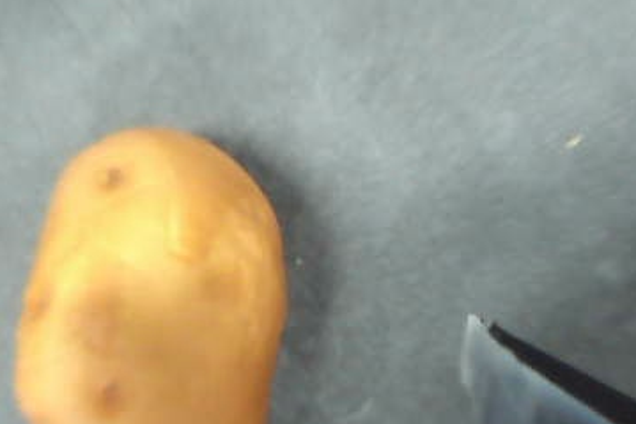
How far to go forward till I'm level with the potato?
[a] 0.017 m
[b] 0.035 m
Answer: [b] 0.035 m
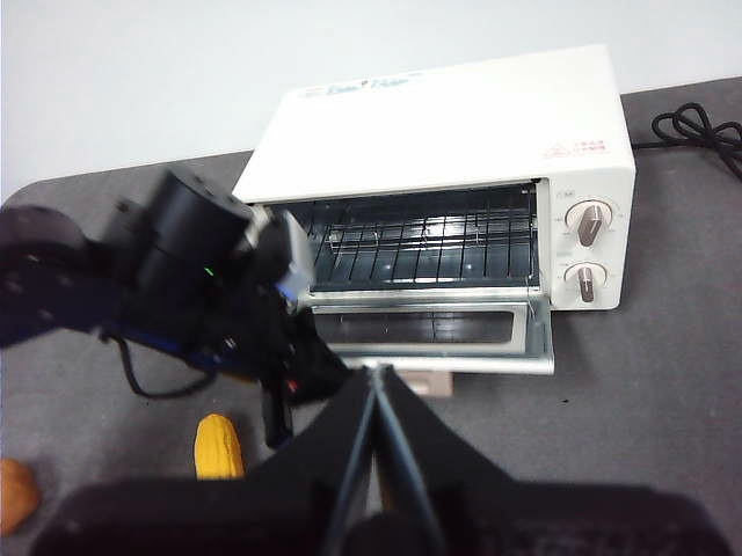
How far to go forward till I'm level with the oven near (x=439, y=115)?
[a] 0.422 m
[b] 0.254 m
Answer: [a] 0.422 m
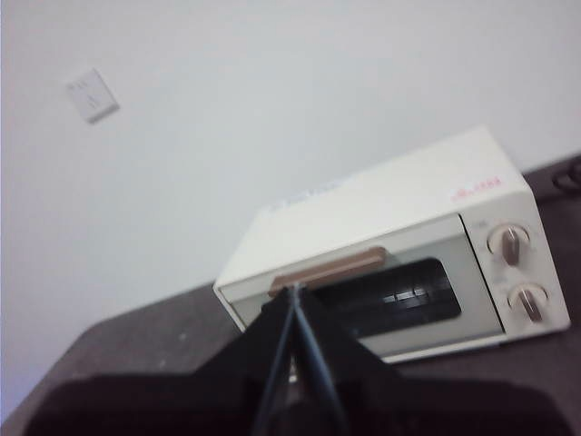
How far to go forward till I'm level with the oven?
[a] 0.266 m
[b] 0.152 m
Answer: [a] 0.266 m
